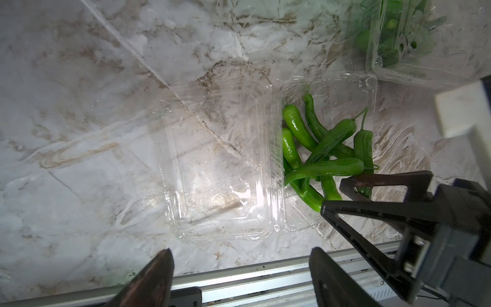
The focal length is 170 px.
> Give me the in-plane correction for aiming the gripper at the container near (343, 93). (in cm) Digits only. Positive means right and up.
(15.2, 5.3)
> Is it a move to the right to line the TCP up with the small green pepper near (314, 199)? Reply YES or NO.
YES
> fingertips to the container near (343, 93), forward component along the tool axis only (cm)? Digits only.
21.0
> how far forward along the gripper's axis is the small green pepper near (314, 199) relative to the finger tips
(in cm) Digits only.
11.1
